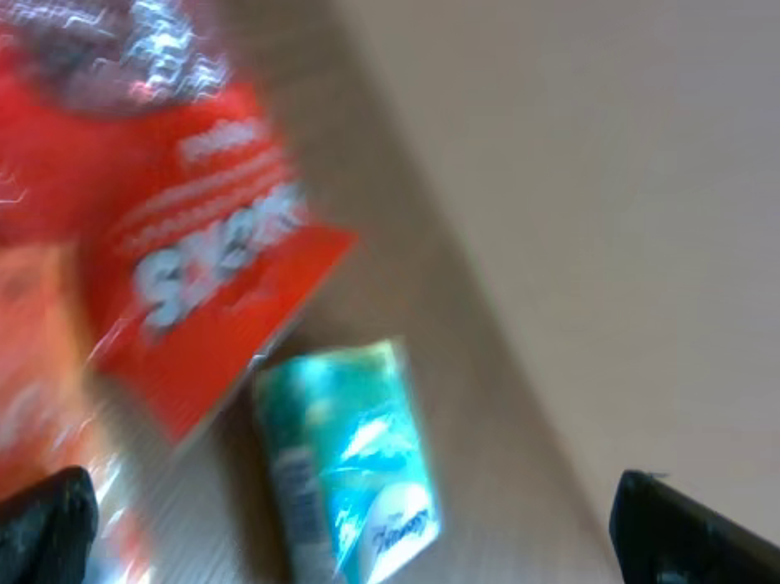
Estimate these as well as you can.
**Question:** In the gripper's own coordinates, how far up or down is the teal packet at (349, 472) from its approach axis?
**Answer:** 0.047 m down

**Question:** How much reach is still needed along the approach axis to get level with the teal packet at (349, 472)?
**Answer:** 0.057 m

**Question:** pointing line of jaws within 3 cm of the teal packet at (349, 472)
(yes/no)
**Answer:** no

